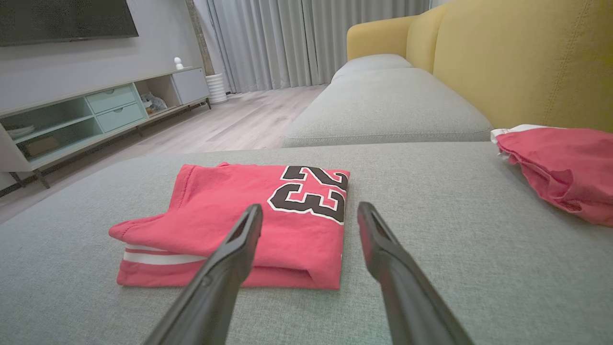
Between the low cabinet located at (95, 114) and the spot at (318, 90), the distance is 2.33 m.
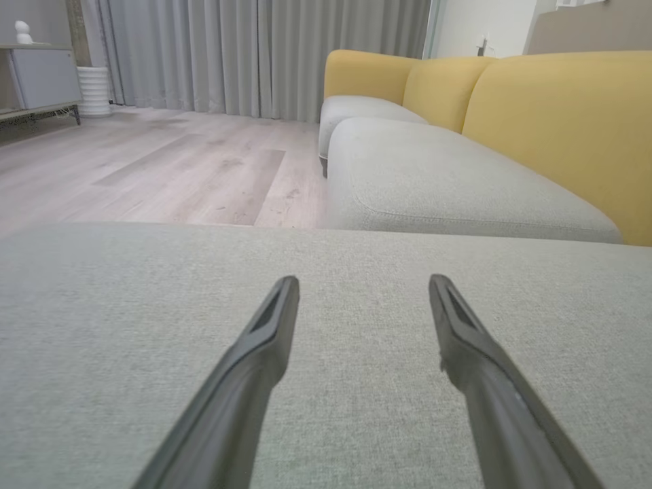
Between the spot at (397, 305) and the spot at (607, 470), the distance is 0.15 m.
